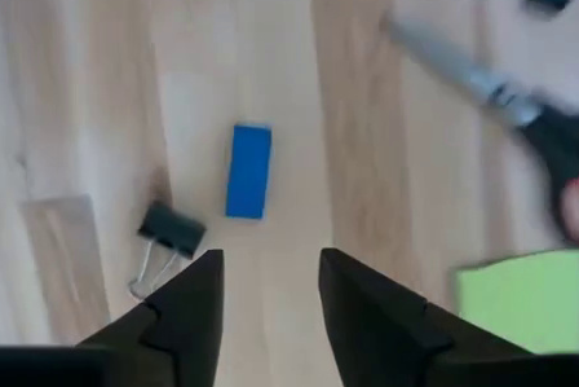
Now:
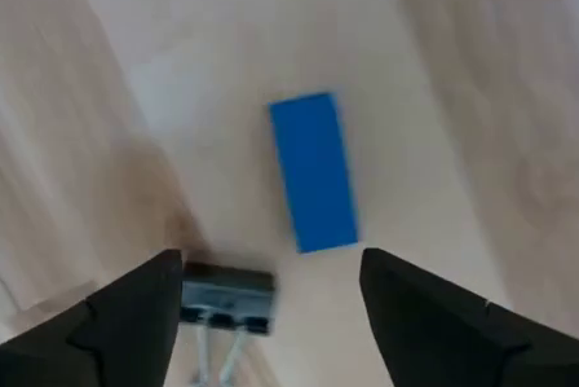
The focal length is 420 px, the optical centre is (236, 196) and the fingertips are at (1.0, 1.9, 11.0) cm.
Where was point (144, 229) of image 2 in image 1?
[135, 173]
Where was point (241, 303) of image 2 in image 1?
[180, 236]
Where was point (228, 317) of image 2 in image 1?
[169, 243]
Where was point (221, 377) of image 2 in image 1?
[152, 283]
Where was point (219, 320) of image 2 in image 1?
[163, 242]
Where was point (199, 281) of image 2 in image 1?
[160, 210]
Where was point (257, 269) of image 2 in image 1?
[195, 218]
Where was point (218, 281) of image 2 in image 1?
[170, 218]
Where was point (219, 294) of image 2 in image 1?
[168, 226]
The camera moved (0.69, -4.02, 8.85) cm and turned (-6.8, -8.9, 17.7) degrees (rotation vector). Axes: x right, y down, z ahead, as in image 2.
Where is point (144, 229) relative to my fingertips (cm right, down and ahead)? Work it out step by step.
Same point in image 1: (135, 173)
Lens distortion: small
With the camera's turn undone = (135, 173) rotated by (6.8, 8.9, -17.7) degrees = (191, 146)
Parallax in y = 146 - 229 = -83 px
Pixels from centre = 146 - 196 = -50 px
Depth = (focal length × move down - pixels from centre × move ahead) / parallax = (420 × (-4.02) - (-50) × 8.85) / (-83) = (-1688.4 - (-442.5)) / (-83) = -1245.9 / (-83) = 15.0 cm
Right of the camera = (x - centre x) × depth / focal length = (144 - 236) × 15.0 / 420 = -3.3 cm
Down from the camera = (y - centre y) × depth / focal length = (229 - 196) × 15.0 / 420 = 1.2 cm
Offset = (right, down, depth) - fingertips = (-3.3, 1.2, 15.0) - (1.0, 1.9, 11.0) = (-4.3, -0.7, 4.0) cm
Would the fingertips close on that exact spot? no
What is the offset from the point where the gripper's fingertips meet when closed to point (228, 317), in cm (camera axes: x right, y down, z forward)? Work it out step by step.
Same point in image 1: (169, 243)
Lens distortion: small
With the camera's turn undone = (169, 243) rotated by (6.8, 8.9, -17.7) degrees = (244, 201)
Parallax in y = 201 - 317 = -116 px
Pixels from centre = 201 - 196 = 5 px
Depth = (focal length × move down - pixels from centre × move ahead) / parallax = (420 × (-4.02) - 5 × 8.85) / (-116) = (-1688.4 - 44.25) / (-116) = -1732.65 / (-116) = 14.9 cm
Right of the camera = (x - centre x) × depth / focal length = (228 - 236) × 14.9 / 420 = -0.3 cm
Down from the camera = (y - centre y) × depth / focal length = (317 - 196) × 14.9 / 420 = 4.3 cm
Offset = (right, down, depth) - fingertips = (-0.3, 4.3, 14.9) - (1.0, 1.9, 11.0) = (-1.3, 2.4, 3.9) cm
Would the fingertips close on that exact spot? no
